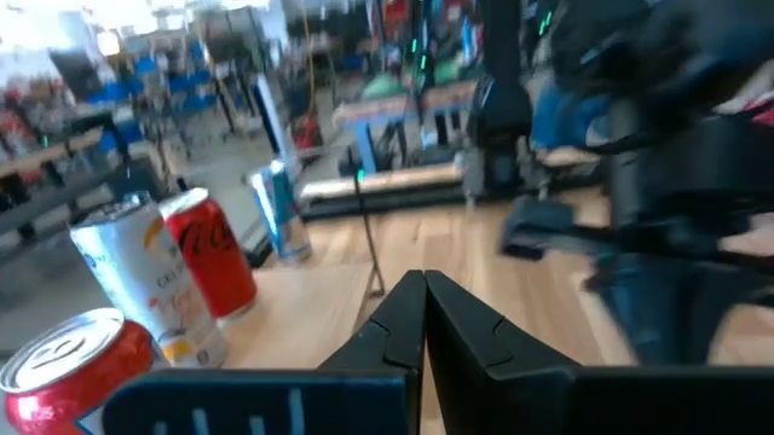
Which is the more distant of the red can near x=65, y=372 and the blue can near x=270, y=180?
blue can
How long is the blue can near x=270, y=180 physically in cm? Leave out the unit.
13.9
Please work out how wide the blue can near x=270, y=180 is. In cm, please. Leave out the unit.
5.1
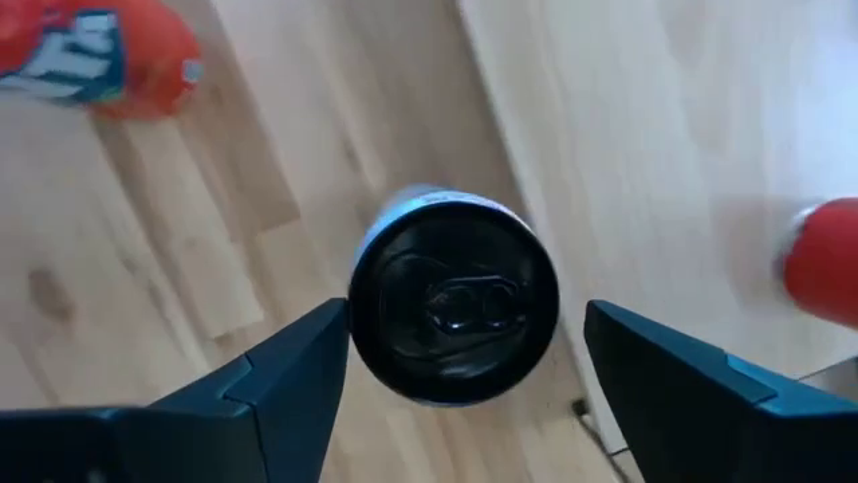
Please work out how wide the can near x=453, y=294 is. In cm, please. Leave out the unit.
5.5
